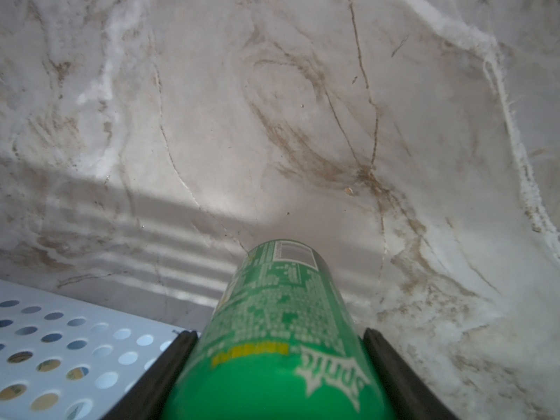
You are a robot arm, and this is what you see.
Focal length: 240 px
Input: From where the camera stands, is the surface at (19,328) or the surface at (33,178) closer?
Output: the surface at (19,328)
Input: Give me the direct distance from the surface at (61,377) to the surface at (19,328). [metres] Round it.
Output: 0.05 m
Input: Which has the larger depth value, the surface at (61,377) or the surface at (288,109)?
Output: the surface at (288,109)
